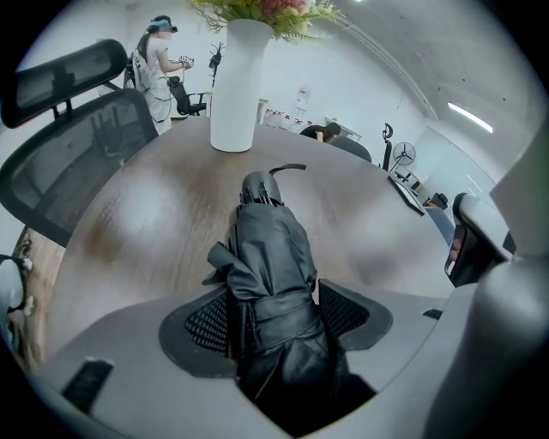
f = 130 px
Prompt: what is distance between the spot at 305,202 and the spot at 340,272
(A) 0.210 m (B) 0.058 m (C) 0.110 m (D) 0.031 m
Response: C

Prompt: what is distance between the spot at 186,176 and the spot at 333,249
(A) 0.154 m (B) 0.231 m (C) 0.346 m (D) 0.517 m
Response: B

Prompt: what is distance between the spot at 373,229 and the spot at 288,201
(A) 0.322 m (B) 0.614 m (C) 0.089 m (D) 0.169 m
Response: D

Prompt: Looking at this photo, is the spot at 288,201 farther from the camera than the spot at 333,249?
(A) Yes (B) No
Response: A

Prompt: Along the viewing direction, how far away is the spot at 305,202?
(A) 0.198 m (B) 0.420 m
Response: A

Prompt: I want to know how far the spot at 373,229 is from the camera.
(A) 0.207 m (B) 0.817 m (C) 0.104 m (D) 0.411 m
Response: A

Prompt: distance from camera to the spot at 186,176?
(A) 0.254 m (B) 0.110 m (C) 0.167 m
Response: C

